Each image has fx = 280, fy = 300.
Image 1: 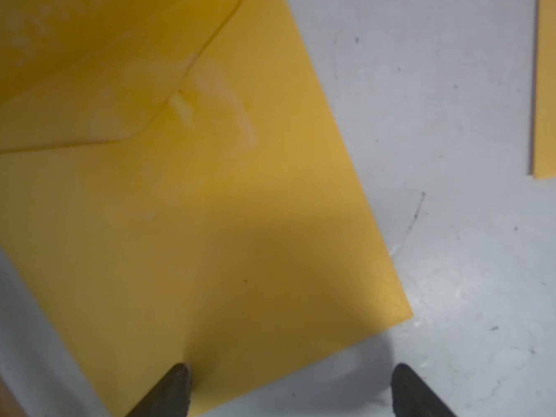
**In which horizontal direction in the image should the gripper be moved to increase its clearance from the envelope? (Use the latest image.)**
right

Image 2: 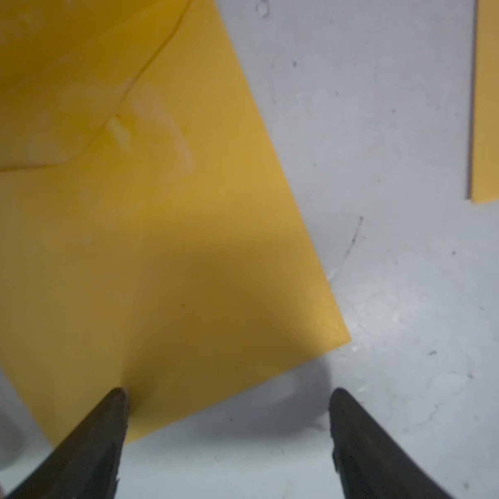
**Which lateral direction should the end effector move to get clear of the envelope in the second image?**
right

